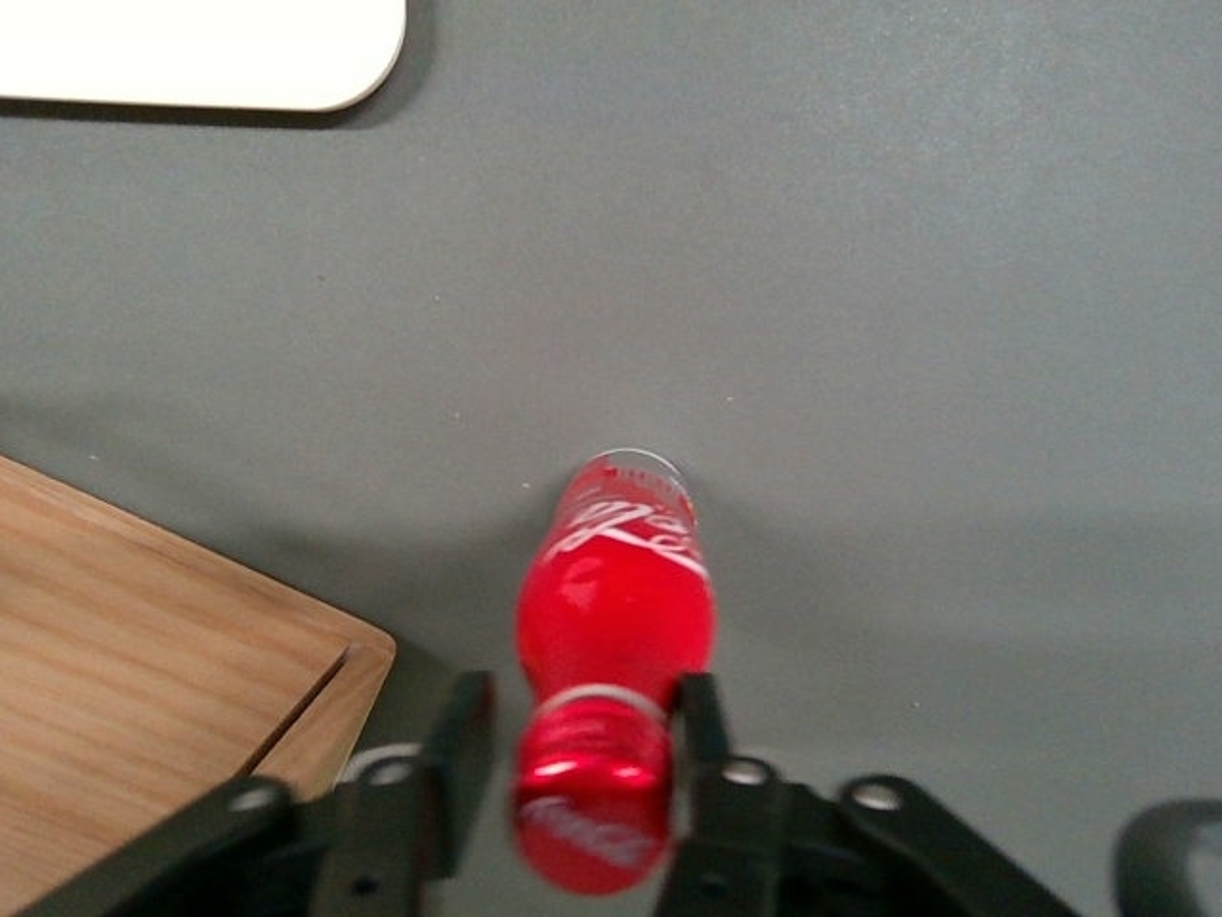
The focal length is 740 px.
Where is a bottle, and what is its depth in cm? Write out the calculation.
Position in the image: (617, 597)
Edges: (524, 669), (682, 673)
Size in pixels = sqrt((682 - 524)^2 + (673 - 669)^2) = 158 px
Actual size: about 3.5 cm
Depth = focal length * actual size / size in pixels = 740 * 3.5 / 158 = 16.4 cm
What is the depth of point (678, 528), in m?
0.204
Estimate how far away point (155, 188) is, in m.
0.274
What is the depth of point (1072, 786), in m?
0.327
